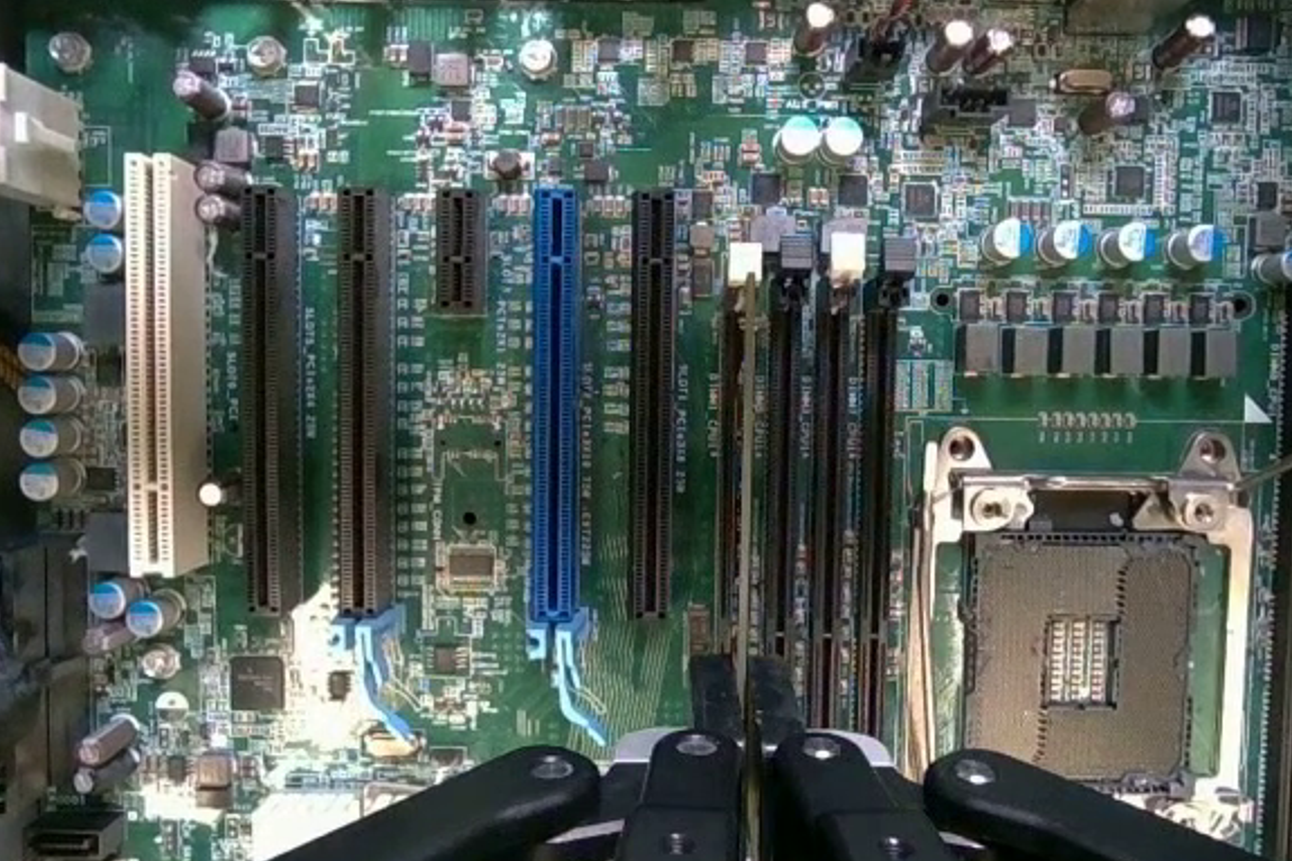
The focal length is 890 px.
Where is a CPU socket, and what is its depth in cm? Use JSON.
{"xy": [1086, 659], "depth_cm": 19.4}
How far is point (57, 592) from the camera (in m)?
0.180
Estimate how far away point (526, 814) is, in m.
0.094
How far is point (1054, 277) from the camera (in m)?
0.191
